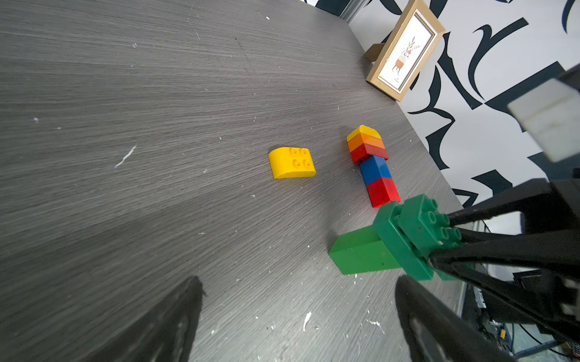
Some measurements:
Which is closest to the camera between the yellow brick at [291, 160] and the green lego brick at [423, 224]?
The green lego brick.
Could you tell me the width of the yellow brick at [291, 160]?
Approximately 3.5 centimeters.
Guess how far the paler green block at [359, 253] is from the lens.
Approximately 20.9 centimeters.
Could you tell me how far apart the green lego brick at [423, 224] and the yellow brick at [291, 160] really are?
Approximately 14.6 centimeters.
